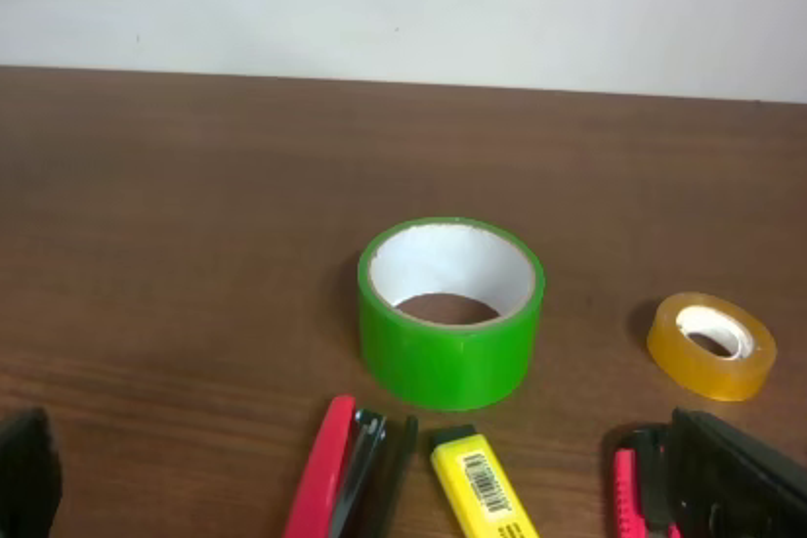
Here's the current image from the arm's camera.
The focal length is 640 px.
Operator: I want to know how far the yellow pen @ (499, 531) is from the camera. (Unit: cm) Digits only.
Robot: 23.1
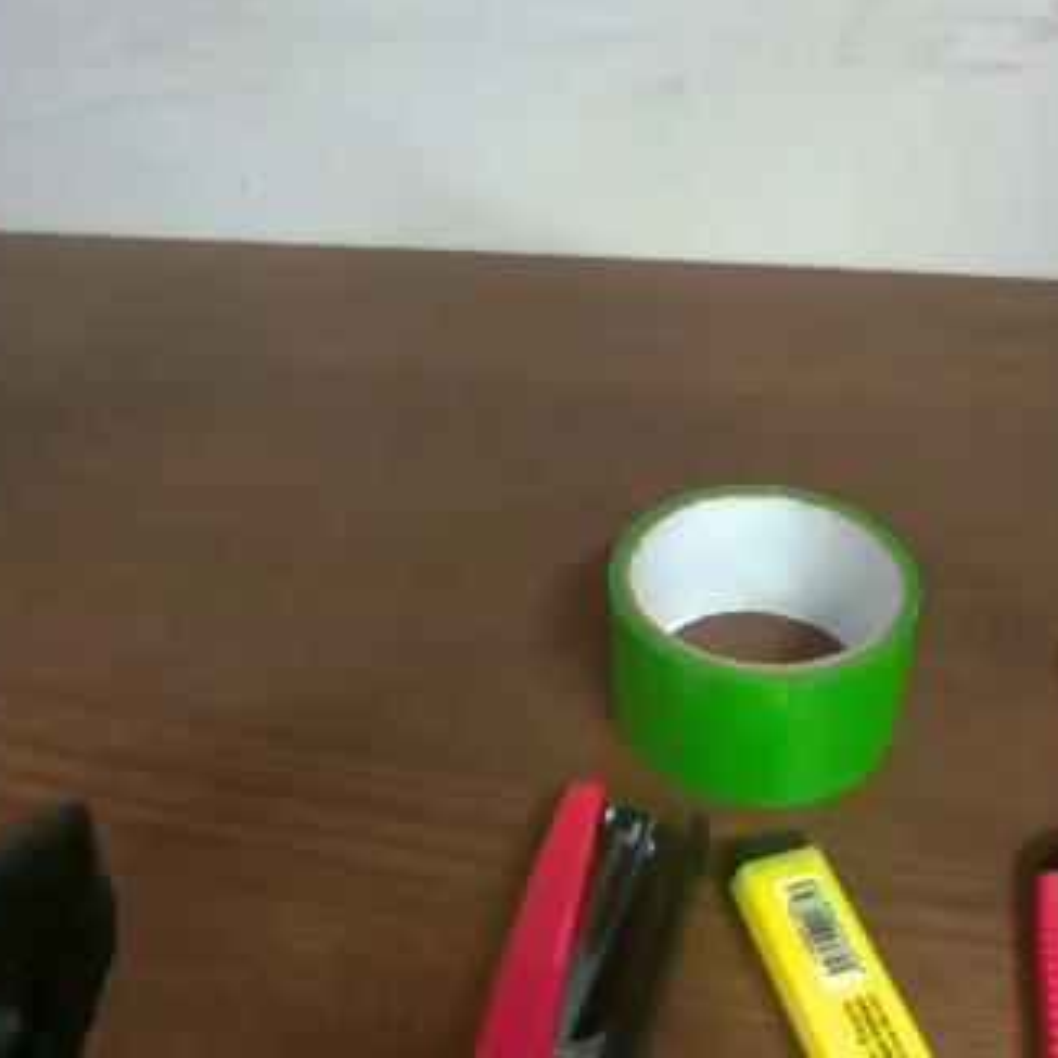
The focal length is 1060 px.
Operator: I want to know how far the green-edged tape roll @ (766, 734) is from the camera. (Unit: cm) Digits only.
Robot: 27.9
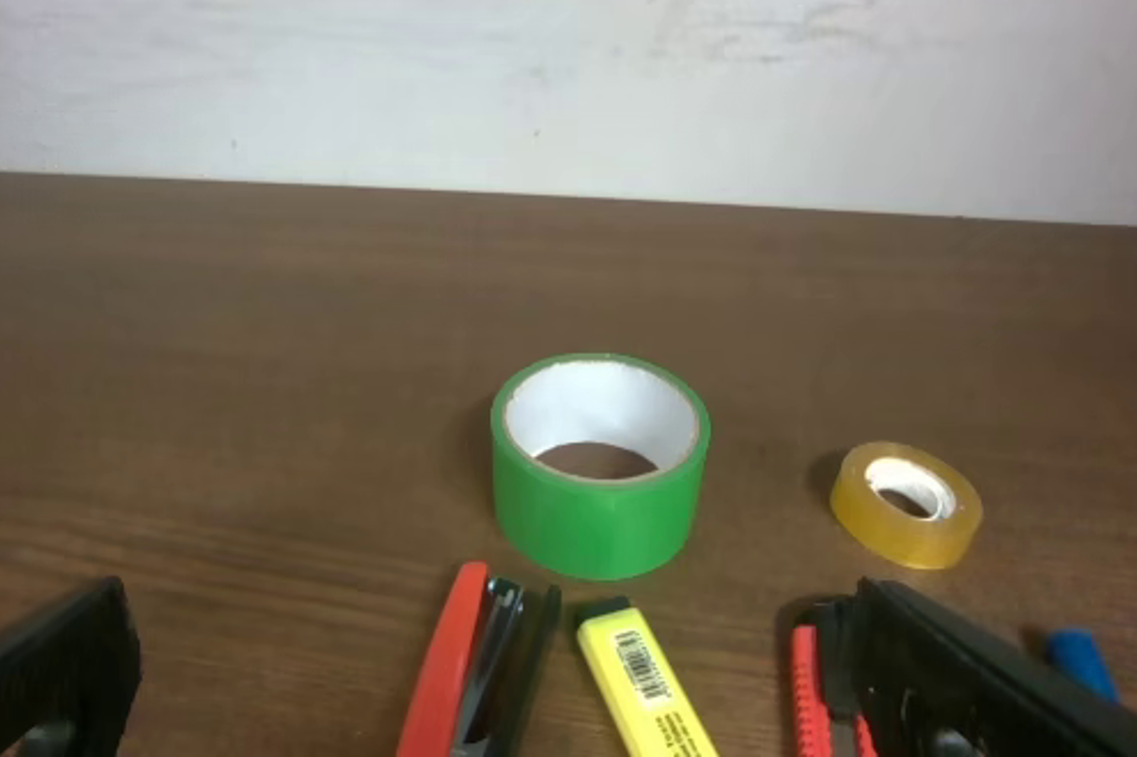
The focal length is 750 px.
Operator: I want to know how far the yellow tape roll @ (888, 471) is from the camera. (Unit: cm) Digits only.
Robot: 32.4
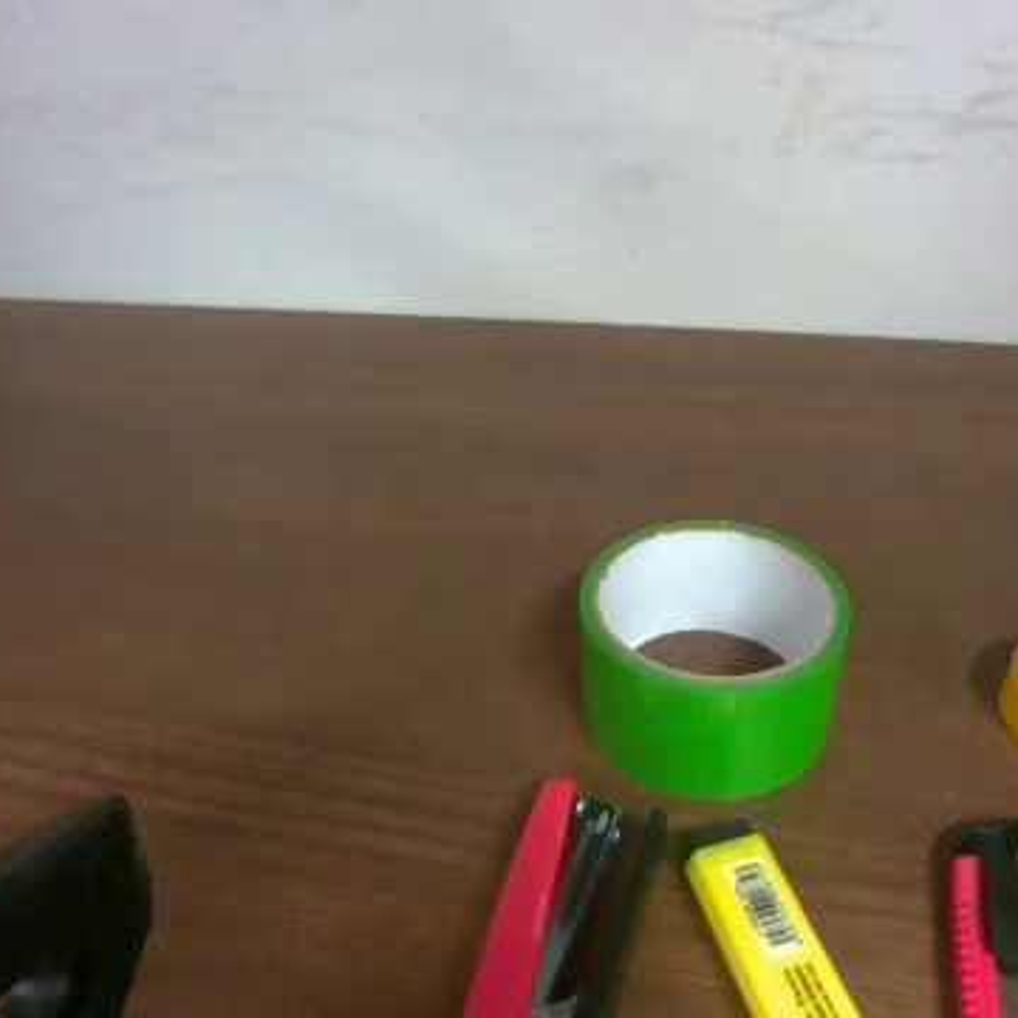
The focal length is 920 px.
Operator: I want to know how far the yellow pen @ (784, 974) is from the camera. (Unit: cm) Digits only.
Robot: 23.1
